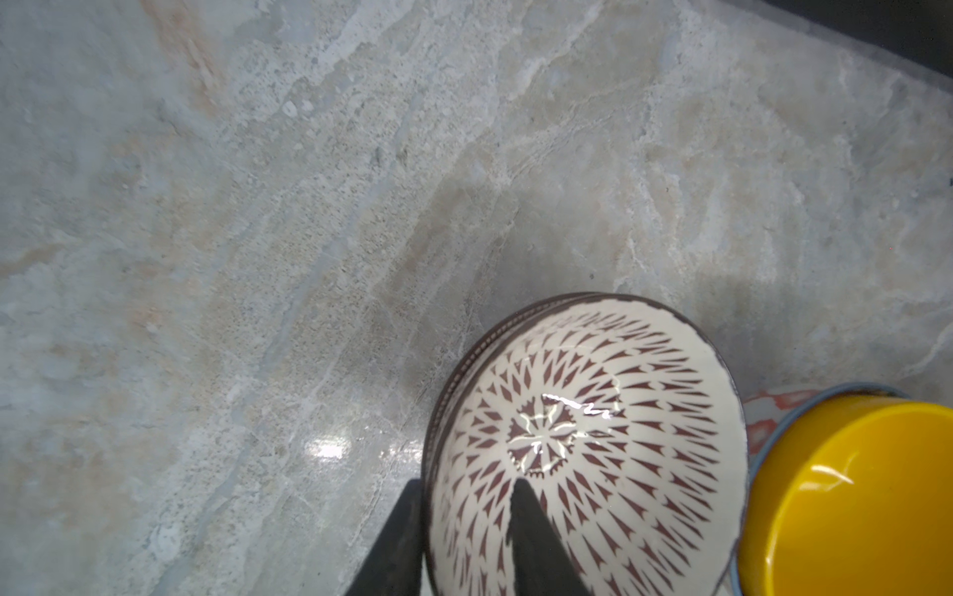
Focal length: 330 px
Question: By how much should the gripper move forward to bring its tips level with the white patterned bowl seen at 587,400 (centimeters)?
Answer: About 4.3 cm.

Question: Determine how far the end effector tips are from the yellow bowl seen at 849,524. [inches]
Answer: About 7.9 in.

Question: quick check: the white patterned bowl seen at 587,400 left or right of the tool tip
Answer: Pretty sure it's right.

